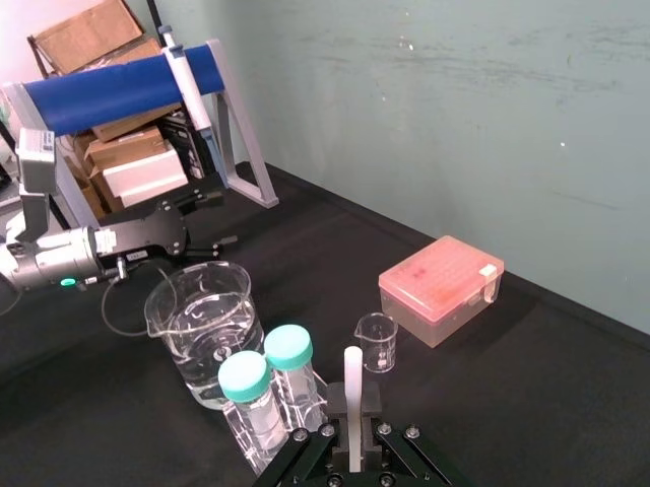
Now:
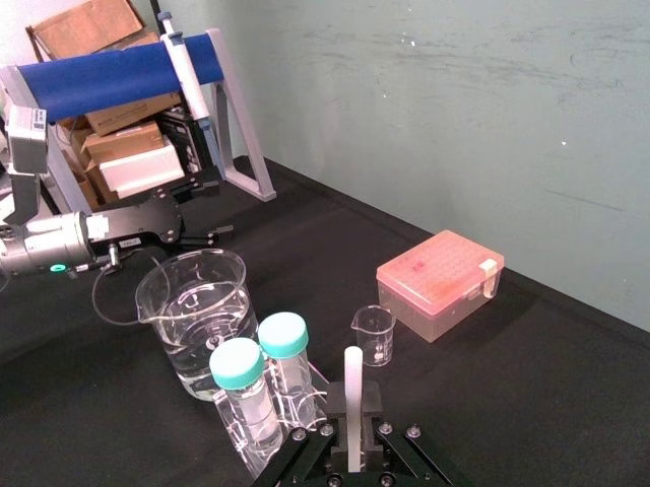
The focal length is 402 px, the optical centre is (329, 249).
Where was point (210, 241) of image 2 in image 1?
[215, 253]
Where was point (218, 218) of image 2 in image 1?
[222, 227]
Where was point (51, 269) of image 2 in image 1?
[61, 283]
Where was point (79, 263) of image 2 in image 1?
[88, 276]
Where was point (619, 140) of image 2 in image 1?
[617, 141]
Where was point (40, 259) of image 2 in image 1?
[50, 274]
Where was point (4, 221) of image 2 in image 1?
[16, 239]
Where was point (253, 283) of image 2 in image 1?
[258, 292]
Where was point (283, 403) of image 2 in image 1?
[290, 412]
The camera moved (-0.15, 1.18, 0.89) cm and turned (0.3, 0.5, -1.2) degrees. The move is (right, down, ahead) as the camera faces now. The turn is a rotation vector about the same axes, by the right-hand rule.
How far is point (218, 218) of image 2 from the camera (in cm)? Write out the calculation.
In image 1: (222, 227)
Lens distortion: small
Without the rotation = (222, 227) rotated by (-0.3, -0.5, 1.2) degrees = (219, 227)
Parallax in y = 227 − 218 = 9 px, too small to triangulate
Estimated depth ≈ 68.4 cm
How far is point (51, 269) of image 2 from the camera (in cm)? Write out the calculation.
In image 1: (61, 283)
Lens distortion: small
Without the rotation = (61, 283) rotated by (-0.3, -0.5, 1.2) degrees = (55, 280)
Parallax in y = 280 − 269 = 11 px
Pixels from centre = 280 − 249 = 31 px
Depth = (focal length × move down − pixels from centre × move ahead) ÷ parallax = (402 × 1.18 − 31 × 0.89) ÷ 11 = (474.36 − 27.59) ÷ 11 = 446.77 ÷ 11 = 40.6 cm
